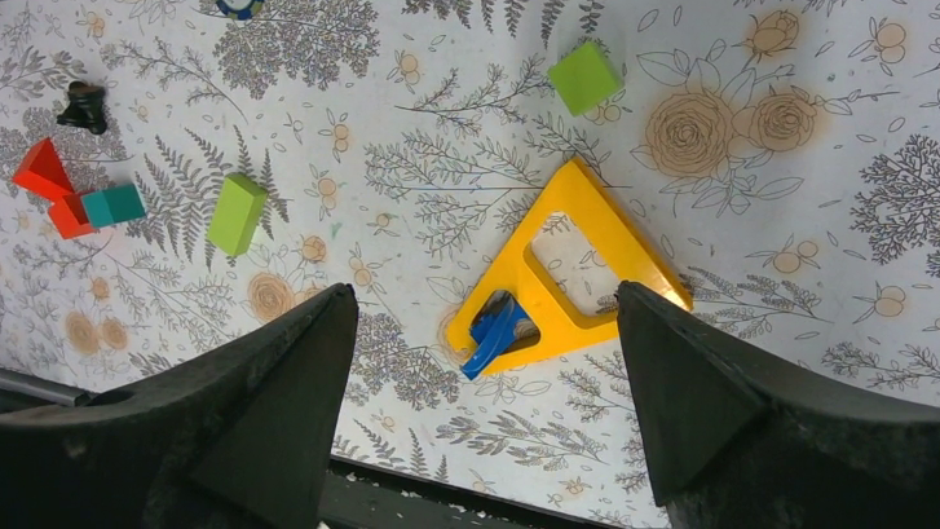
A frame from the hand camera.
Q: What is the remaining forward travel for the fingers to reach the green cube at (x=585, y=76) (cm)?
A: roughly 13.5 cm
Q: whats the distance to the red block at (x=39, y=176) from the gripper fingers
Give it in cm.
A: roughly 43.2 cm
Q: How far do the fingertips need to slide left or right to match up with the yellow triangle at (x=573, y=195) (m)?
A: 0.043 m to the right
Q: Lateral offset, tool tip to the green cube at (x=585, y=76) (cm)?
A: 4.5 cm to the right
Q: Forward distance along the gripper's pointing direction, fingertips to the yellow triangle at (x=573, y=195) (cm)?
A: roughly 11.0 cm
